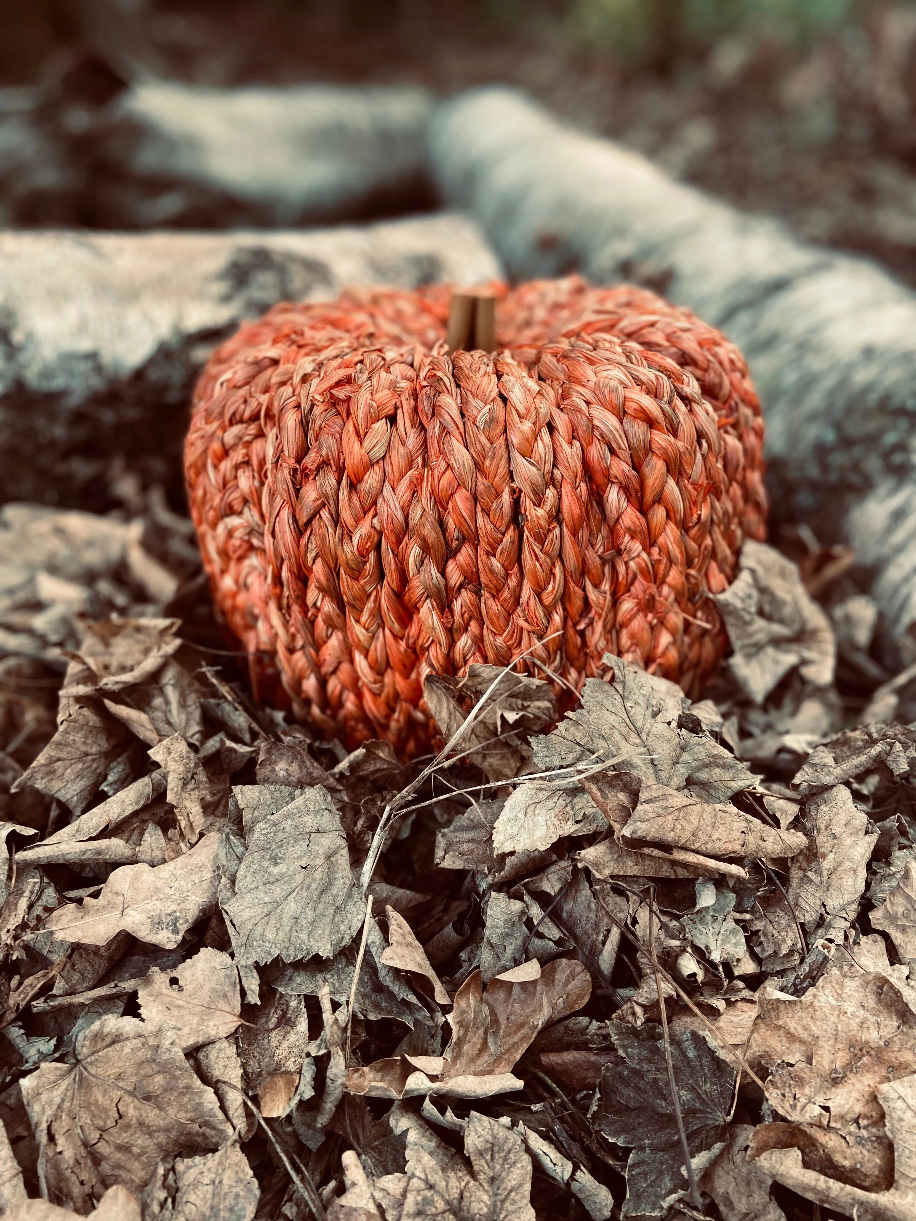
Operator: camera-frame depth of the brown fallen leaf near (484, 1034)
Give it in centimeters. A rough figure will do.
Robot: 41 centimetres
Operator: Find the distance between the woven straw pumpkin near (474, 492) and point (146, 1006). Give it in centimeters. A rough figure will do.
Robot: 20 centimetres
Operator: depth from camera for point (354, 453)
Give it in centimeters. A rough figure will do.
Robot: 44 centimetres
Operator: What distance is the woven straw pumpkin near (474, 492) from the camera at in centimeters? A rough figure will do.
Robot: 44 centimetres
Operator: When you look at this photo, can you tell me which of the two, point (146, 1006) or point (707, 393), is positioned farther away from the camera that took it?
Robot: point (707, 393)
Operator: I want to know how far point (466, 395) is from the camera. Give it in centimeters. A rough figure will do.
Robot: 44 centimetres
